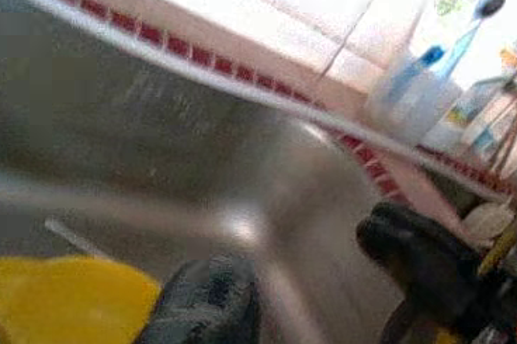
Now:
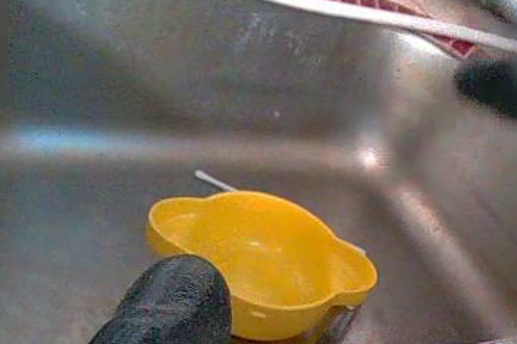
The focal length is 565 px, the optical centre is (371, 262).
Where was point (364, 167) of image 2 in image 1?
[238, 237]
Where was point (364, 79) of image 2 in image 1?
[249, 154]
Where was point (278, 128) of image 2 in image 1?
[150, 187]
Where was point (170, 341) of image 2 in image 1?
on the gripper
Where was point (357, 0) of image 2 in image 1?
[254, 79]
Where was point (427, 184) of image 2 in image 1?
[298, 267]
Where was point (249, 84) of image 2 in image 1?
[124, 140]
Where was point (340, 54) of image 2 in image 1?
[228, 126]
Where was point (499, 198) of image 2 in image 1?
[365, 295]
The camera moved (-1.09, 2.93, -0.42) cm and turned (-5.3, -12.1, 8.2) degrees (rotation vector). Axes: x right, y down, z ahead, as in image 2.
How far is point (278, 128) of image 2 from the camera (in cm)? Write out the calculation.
Same point in image 1: (150, 187)
Lens distortion: small
Corrected for the turn = (150, 187) rotated by (5.3, 12.1, -8.2) degrees = (265, 162)
Parallax in y = 162 - 128 = 34 px
Pixels from centre = 162 - 262 = -100 px
Depth = (focal length * move down - pixels from centre * move ahead) / parallax = (565 * 2.93 - (-100) * (-0.42)) / 34 = (1655.45 - 42) / 34 = 1613.45 / 34 = 47.5 cm
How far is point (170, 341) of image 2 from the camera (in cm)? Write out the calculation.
Same point in image 1: it moves with the camera, so can't triangulate
Depth by eye ≈ 7.5 cm
